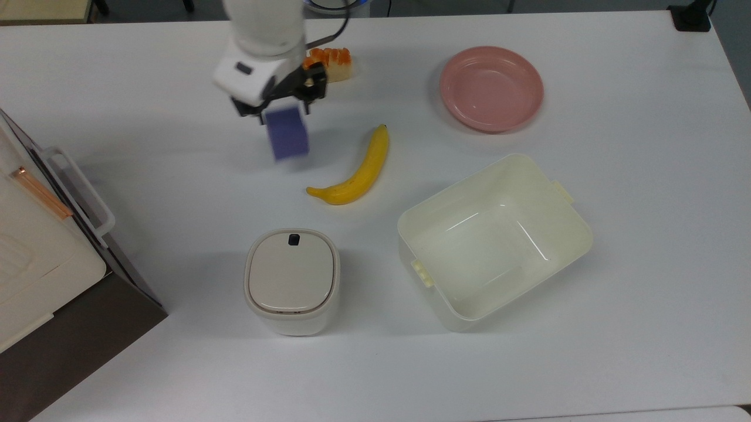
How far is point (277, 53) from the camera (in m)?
0.619
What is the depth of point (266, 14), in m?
0.547
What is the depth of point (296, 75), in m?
0.696
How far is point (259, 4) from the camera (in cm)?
53.2
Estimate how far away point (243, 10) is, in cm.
54.2
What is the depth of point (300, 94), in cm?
76.9
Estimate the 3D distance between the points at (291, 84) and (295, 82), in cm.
0.6
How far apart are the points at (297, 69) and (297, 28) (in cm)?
8.4
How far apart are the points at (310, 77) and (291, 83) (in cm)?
6.3
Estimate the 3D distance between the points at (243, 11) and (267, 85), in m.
0.104
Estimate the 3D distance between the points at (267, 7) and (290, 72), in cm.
12.9
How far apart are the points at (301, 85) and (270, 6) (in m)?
0.222
